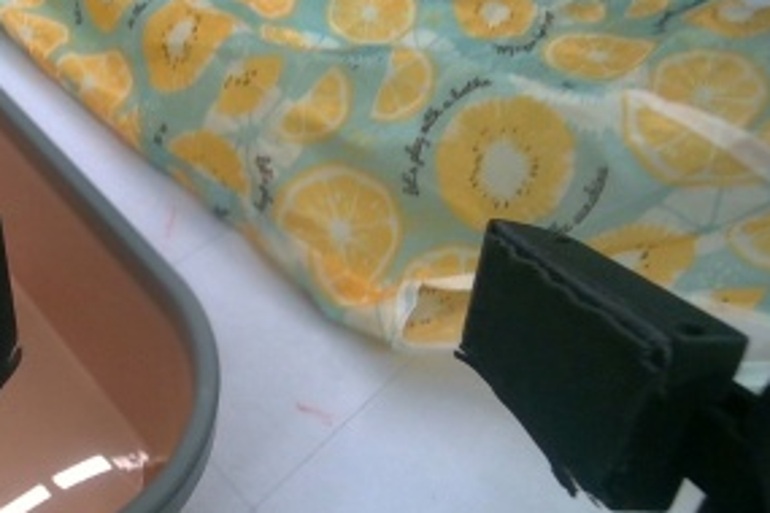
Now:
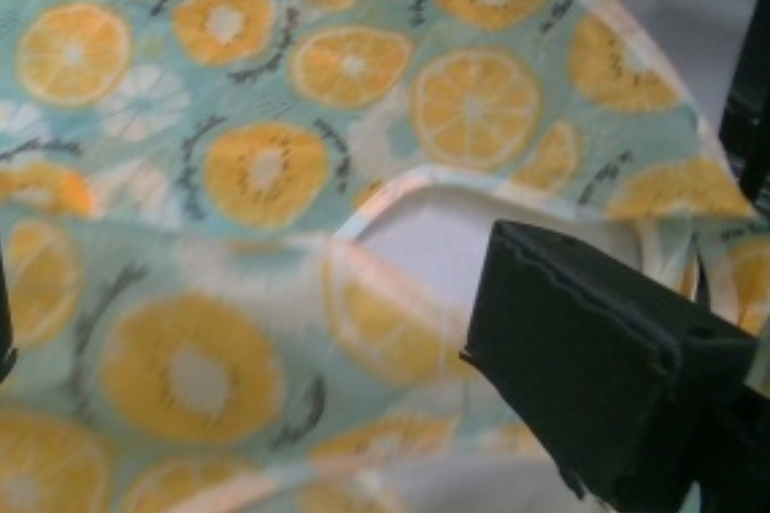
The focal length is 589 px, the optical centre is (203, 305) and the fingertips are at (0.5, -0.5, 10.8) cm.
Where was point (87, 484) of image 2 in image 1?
[381, 247]
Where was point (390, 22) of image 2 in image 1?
[633, 32]
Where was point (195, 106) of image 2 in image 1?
[465, 59]
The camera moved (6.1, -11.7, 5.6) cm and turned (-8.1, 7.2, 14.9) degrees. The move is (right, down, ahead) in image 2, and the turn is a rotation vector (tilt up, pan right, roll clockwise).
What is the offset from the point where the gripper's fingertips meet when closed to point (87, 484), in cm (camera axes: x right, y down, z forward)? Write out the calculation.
In image 1: (381, 247)
Lens distortion: small
With the camera's turn undone = (381, 247) rotated by (8.1, -7.2, -14.9) degrees = (276, 130)
Parallax in y = 130 − 484 = -354 px
Pixels from centre = 130 − 305 = -175 px
Depth = (focal length × move down − pixels from centre × move ahead) ÷ parallax = (589 × (-11.7) − (-175) × 5.6) ÷ (-354) = (-6891.3 − (-980)) ÷ (-354) = -5911.3 ÷ (-354) = 16.7 cm
Right of the camera = (x − centre x) × depth ÷ focal length = (87 − 203) × 16.7 ÷ 589 = -3.3 cm
Down from the camera = (y − centre y) × depth ÷ focal length = (484 − 305) × 16.7 ÷ 589 = 5.1 cm
From the fingertips = (right, down, depth) − fingertips = (-3.3, 5.1, 16.7) − (0.5, -0.5, 10.8) = (-3.8, 5.6, 5.9) cm
If I closed now, would that point be between the fingertips? no
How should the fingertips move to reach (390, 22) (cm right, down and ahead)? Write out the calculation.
In image 1: (633, 32)
Lens distortion: small
With the camera's turn undone = (633, 32) rotated by (8.1, -7.2, -14.9) degrees = (468, -148)
Parallax in y = -148 − 22 = -170 px
Pixels from centre = -148 − 305 = -453 px
Depth = (focal length × move down − pixels from centre × move ahead) ÷ parallax = (589 × (-11.7) − (-453) × 5.6) ÷ (-170) = (-6891.3 − (-2536.8)) ÷ (-170) = -4354.5 ÷ (-170) = 25.6 cm
Right of the camera = (x − centre x) × depth ÷ focal length = (390 − 203) × 25.6 ÷ 589 = 8.1 cm
Down from the camera = (y − centre y) × depth ÷ focal length = (22 − 305) × 25.6 ÷ 589 = -12.3 cm
From the fingertips = (right, down, depth) − fingertips = (8.1, -12.3, 25.6) − (0.5, -0.5, 10.8) = (7.6, -11.8, 14.8) cm
If I closed now, would that point be between the fingertips? no
